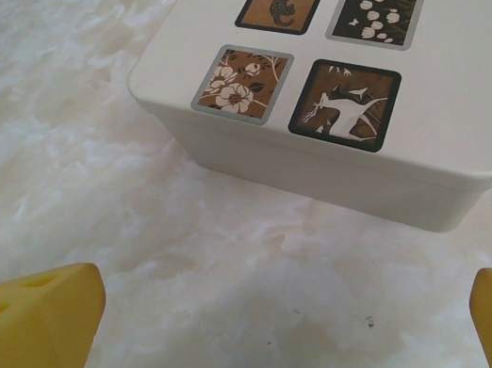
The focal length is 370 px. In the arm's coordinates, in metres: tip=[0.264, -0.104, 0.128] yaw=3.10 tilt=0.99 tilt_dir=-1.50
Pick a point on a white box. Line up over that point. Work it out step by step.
White box: pixel (424, 164)
Going straight down, the gripper lands at: (324, 326)
Offset right in the image ≈ 0.047 m
Offset up in the image ≈ 0.048 m
Image right, in the arm's axes = (cos(yaw), sin(yaw)) = (cos(3.10), sin(3.10)) = (-0.999, 0.042)
Image up, in the arm's axes = (-sin(yaw), cos(yaw)) = (-0.042, -0.999)
Move = offset right * image right + offset up * image up = 0.047 * (-0.999, 0.042) + 0.048 * (-0.042, -0.999) = (-0.049, -0.046) m
Goal = tip + move = (0.264, -0.104) + (-0.049, -0.046) = (0.215, -0.150) m
Distance to move = sqrt((-0.049)^2 + (-0.046)^2) = 0.067 m
Lined up before moving (within 0.02 m)? 0.067 >= 0.02, so no
